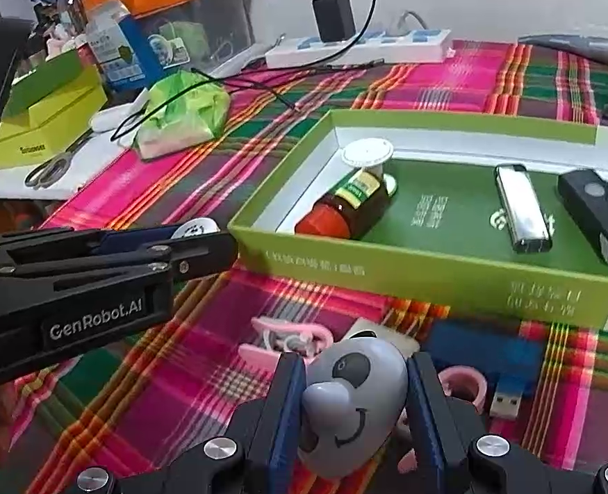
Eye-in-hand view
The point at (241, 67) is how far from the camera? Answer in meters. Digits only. 0.656
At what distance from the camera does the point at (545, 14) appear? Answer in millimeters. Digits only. 514
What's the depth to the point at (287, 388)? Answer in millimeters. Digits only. 101
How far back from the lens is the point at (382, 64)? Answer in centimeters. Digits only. 48.4
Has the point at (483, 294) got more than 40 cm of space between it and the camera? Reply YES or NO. NO
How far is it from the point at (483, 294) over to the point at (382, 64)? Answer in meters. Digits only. 0.389
